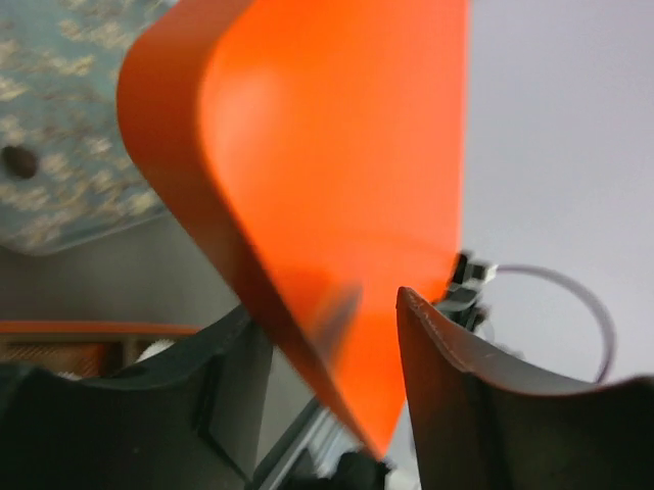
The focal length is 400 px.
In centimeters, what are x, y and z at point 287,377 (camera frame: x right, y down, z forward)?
(-7.8, 23.0, 69.6)

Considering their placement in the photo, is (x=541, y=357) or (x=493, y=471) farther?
(x=541, y=357)

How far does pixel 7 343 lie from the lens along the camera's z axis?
0.886ft

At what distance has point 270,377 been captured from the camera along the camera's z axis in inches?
25.32

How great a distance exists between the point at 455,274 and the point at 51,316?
0.40 meters

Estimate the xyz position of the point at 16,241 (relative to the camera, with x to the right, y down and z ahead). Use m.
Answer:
(-0.260, -0.003, 0.325)

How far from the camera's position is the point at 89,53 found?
455 millimetres

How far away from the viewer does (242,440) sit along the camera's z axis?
10.0 centimetres

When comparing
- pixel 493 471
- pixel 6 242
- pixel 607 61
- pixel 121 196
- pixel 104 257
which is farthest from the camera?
pixel 607 61

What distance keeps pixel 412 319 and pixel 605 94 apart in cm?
79.2

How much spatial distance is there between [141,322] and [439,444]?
41.2 cm

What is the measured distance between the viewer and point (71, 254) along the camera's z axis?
37.0 centimetres

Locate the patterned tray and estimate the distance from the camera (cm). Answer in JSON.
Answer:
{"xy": [61, 184], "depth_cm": 37.7}

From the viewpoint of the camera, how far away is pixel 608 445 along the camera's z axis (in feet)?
0.12

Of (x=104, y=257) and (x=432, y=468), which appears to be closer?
(x=432, y=468)

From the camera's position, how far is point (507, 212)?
2.484ft

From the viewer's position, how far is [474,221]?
0.78 m

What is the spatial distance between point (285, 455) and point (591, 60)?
84.8cm
